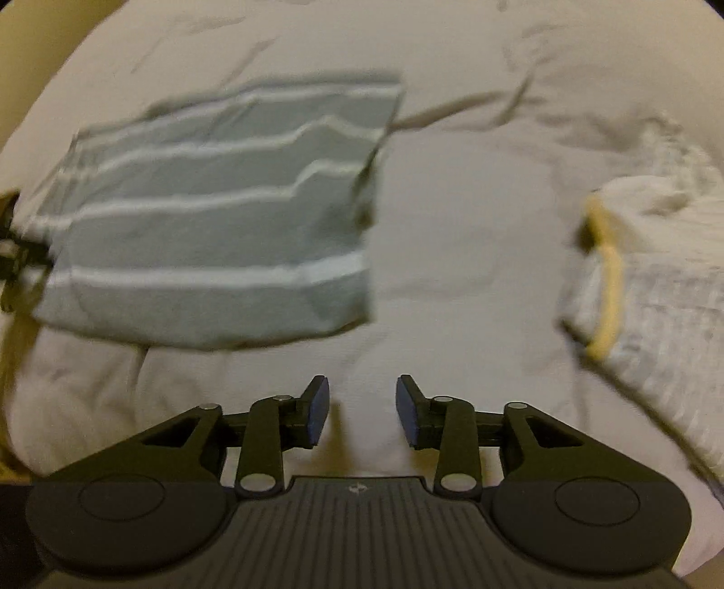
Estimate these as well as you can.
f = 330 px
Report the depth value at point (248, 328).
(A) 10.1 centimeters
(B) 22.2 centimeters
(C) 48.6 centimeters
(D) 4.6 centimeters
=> (B)
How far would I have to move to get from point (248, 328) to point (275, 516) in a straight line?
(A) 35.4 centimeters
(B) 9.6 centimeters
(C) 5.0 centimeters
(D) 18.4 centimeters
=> (D)
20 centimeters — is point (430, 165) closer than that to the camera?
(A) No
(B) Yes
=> (A)
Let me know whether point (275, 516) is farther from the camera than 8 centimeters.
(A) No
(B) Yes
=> (A)
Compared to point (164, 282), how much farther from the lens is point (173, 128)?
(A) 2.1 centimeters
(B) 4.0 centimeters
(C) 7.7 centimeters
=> (C)
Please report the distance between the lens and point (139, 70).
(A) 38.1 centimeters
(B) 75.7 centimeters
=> (A)
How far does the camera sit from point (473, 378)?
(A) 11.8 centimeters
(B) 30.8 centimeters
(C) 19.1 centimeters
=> (C)
